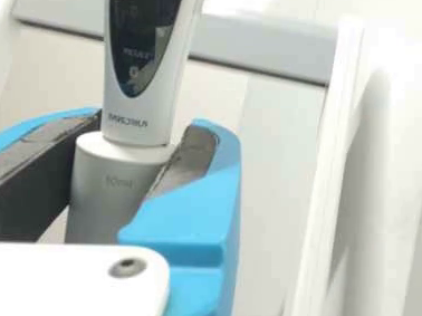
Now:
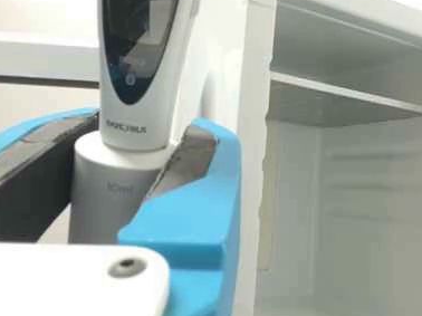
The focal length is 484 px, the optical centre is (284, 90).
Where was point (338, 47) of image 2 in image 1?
out of view
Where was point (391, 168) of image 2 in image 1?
out of view
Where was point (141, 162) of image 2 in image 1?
moved
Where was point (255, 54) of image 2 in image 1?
out of view
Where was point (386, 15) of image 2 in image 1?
out of view
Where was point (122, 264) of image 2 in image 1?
on the gripper
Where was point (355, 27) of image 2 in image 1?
out of view
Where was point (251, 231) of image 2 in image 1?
out of view
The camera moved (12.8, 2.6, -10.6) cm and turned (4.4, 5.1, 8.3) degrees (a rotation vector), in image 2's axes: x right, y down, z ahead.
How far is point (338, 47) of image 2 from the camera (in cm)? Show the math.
In image 1: out of view, so can't triangulate
Depth by eye ≈ 68.0 cm
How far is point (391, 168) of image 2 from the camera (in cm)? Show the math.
In image 1: out of view, so can't triangulate
Depth by eye ≈ 69.1 cm
